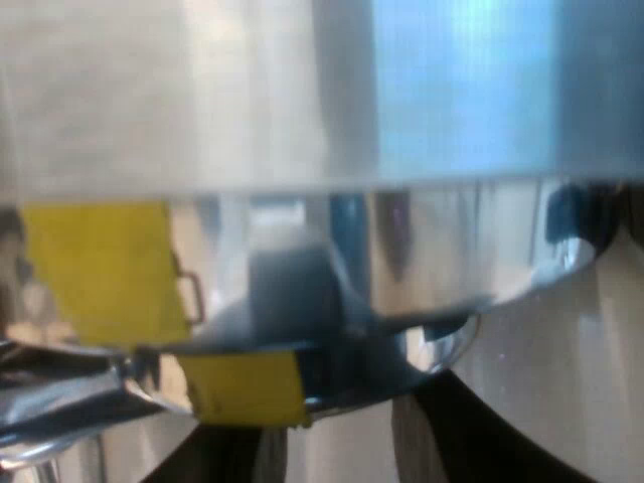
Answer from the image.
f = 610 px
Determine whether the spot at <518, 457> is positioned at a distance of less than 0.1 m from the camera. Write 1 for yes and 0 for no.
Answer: 1
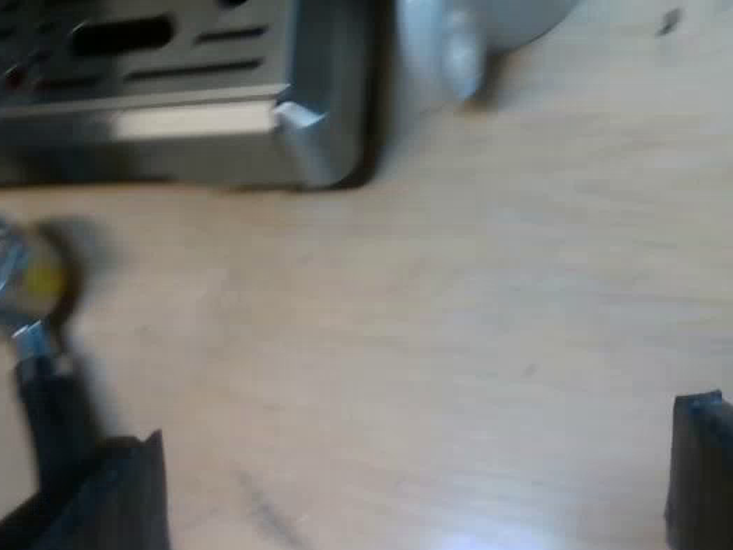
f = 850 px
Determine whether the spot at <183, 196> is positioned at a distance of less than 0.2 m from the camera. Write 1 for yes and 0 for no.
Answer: 0
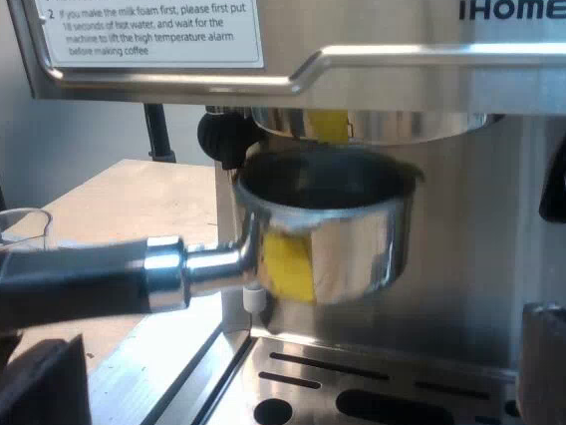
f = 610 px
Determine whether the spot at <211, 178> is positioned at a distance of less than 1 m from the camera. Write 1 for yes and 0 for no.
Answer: 1
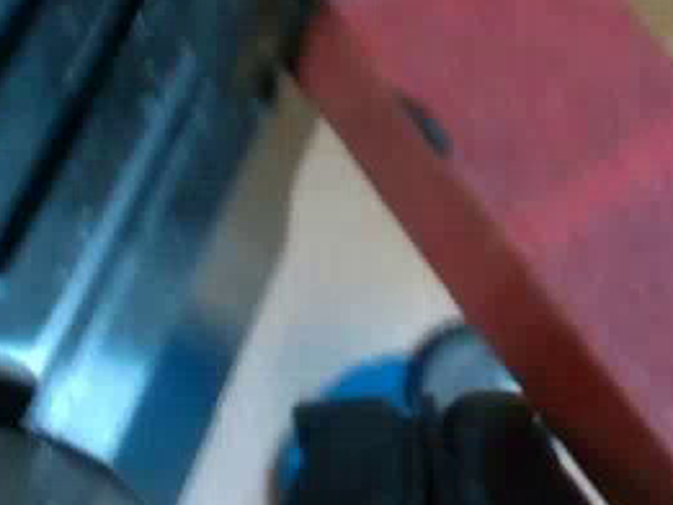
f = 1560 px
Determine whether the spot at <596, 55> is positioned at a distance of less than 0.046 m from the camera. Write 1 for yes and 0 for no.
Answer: 0
